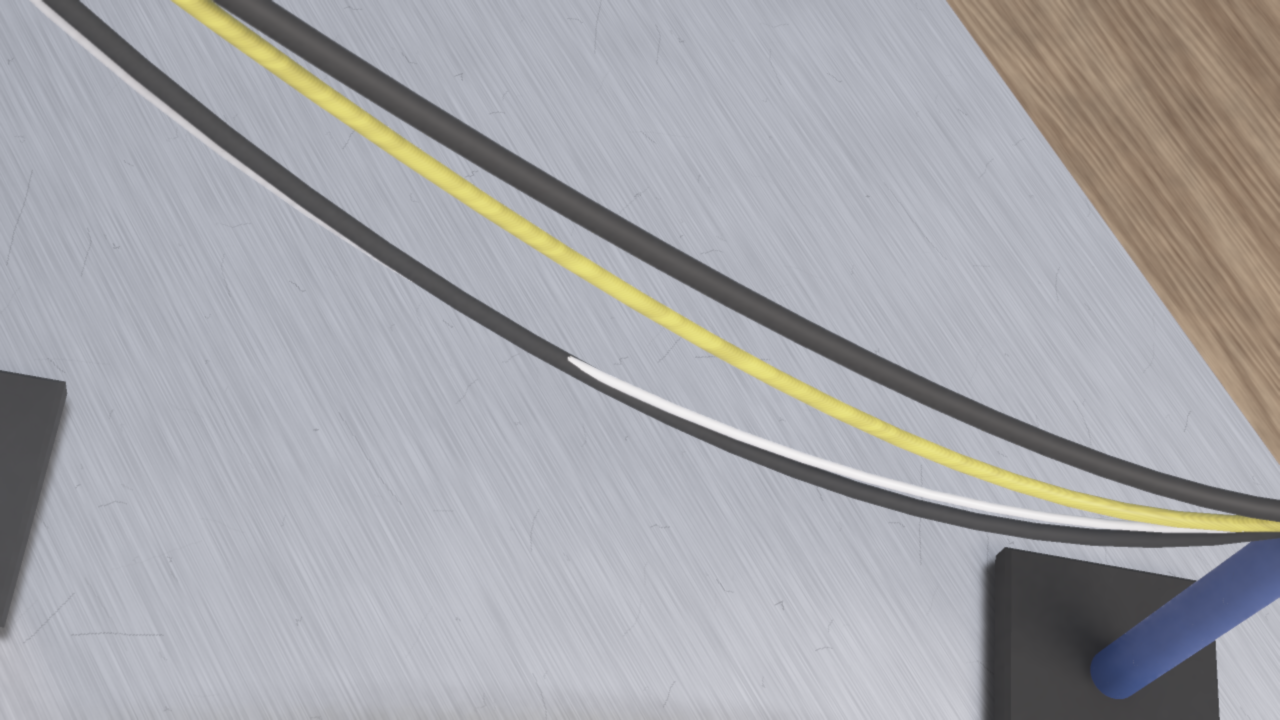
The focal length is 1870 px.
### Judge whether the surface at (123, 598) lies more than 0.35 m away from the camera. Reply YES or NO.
YES

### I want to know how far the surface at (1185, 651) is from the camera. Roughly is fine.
Roughly 0.71 m

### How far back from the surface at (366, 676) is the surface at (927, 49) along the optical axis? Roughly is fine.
Roughly 0.20 m

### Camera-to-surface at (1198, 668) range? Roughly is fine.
Roughly 0.78 m

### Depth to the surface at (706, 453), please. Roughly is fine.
Roughly 0.79 m

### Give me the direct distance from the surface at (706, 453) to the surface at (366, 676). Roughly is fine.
Roughly 0.17 m

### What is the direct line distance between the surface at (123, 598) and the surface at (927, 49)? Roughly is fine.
Roughly 0.46 m

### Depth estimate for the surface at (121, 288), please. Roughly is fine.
Roughly 0.77 m

